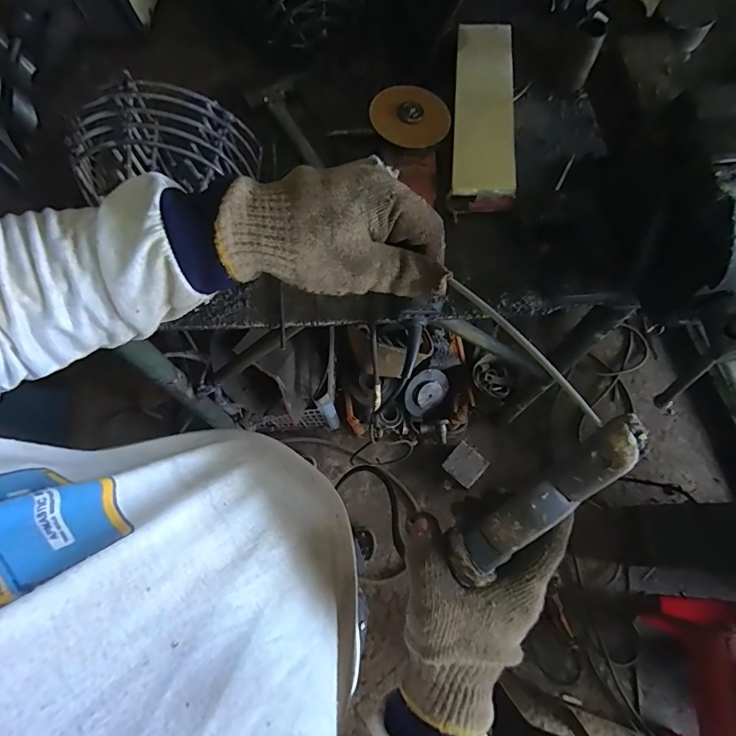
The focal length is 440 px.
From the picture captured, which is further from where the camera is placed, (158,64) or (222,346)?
(222,346)

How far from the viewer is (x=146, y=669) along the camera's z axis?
0.626 feet

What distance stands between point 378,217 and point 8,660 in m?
0.253

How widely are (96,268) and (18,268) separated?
0.041 m

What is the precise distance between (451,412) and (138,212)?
43.89 inches

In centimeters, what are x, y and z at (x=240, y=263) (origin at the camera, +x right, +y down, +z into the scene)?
(-7.6, -6.2, 26.1)

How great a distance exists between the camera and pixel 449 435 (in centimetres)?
130.7

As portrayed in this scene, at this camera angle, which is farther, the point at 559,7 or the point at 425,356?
the point at 425,356

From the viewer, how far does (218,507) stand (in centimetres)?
28.0

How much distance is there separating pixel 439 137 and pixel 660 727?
1.419m

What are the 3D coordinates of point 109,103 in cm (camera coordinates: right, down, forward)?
(-28.2, -28.9, 47.9)

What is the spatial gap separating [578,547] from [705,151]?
116.3 centimetres

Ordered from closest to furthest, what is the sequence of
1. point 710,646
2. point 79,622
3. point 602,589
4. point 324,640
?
point 79,622 → point 324,640 → point 710,646 → point 602,589

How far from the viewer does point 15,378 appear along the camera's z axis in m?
0.293

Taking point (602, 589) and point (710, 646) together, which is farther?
point (602, 589)

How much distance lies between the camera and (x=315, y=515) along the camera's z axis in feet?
1.147

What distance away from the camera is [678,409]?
4.459 ft

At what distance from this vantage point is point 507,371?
1345 mm

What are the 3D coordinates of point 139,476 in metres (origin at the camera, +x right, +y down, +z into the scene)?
(-0.132, 0.063, 0.254)

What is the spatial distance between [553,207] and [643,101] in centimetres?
13.9

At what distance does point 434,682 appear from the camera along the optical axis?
28.1cm

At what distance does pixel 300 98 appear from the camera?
664mm

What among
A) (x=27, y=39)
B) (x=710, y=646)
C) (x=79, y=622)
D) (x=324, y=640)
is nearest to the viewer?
(x=79, y=622)
